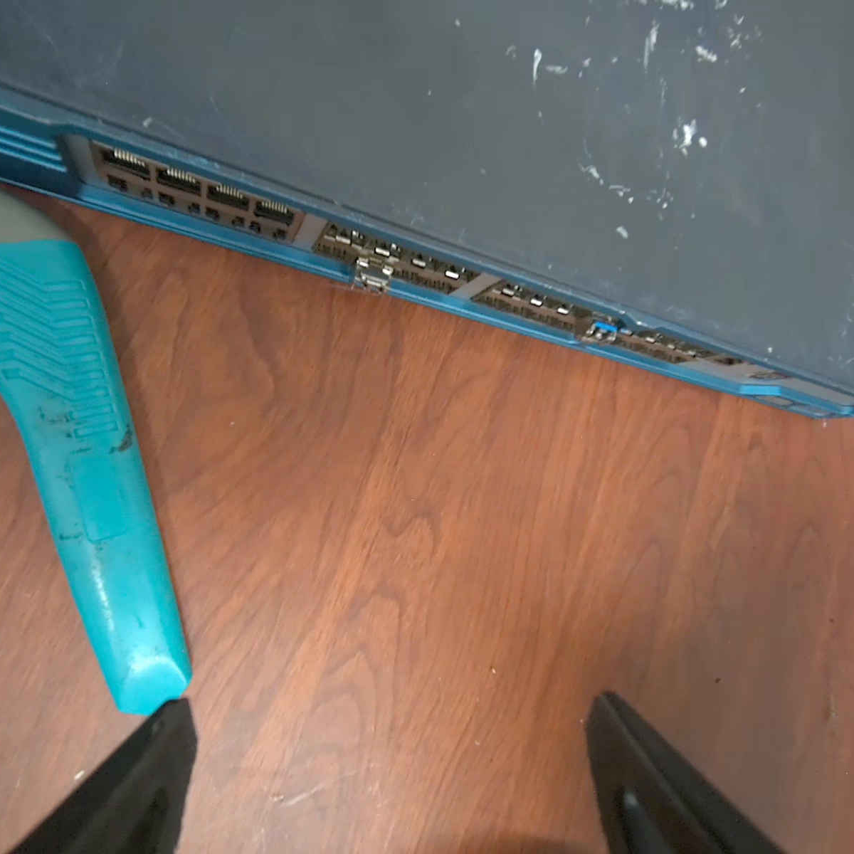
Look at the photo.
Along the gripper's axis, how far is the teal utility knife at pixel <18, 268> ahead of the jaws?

7.9 centimeters.

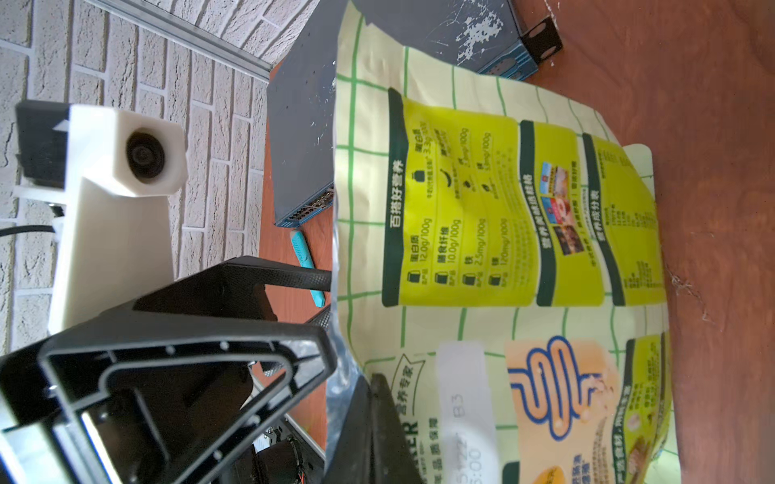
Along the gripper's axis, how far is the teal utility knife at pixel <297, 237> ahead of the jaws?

39.5 centimeters.

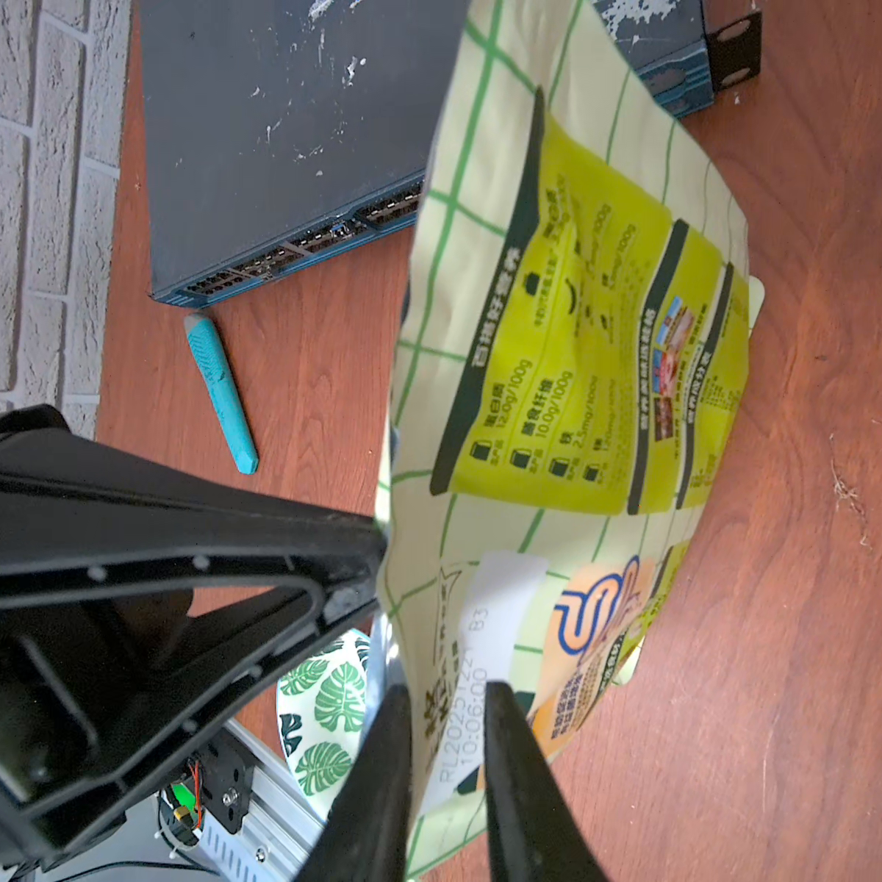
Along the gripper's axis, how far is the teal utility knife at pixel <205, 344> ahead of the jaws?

37.3 centimeters.

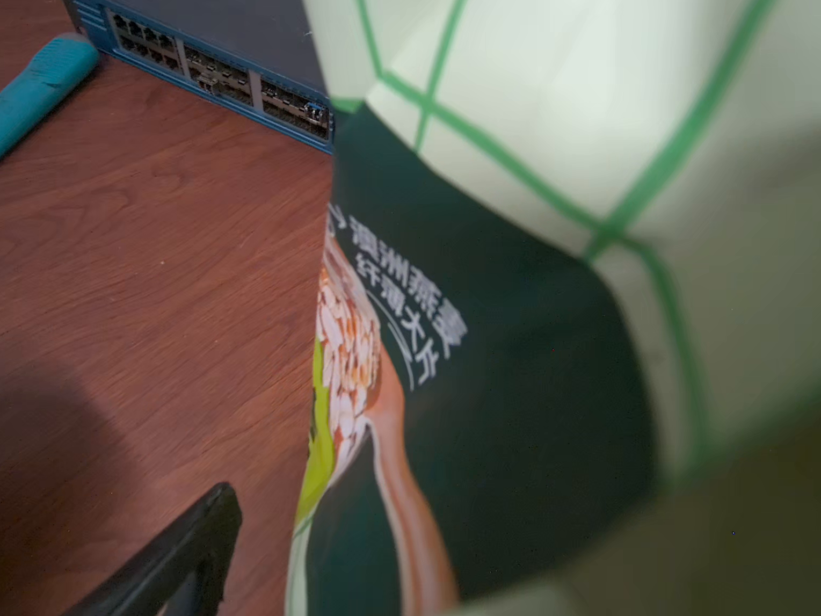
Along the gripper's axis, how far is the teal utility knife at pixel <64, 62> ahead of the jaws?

25.7 centimeters.

